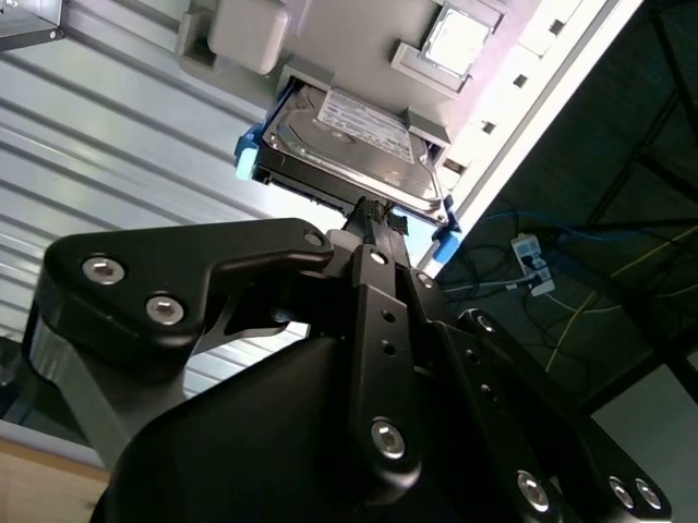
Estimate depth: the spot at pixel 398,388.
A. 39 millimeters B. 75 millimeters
B.

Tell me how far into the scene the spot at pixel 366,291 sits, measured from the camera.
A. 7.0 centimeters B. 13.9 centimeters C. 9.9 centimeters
C.

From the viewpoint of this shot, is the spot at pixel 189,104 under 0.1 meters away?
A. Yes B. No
B.

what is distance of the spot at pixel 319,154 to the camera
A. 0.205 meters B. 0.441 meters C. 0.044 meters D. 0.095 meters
A.

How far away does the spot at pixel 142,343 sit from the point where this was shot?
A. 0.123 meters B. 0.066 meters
B.

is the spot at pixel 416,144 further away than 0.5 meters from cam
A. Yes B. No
B.

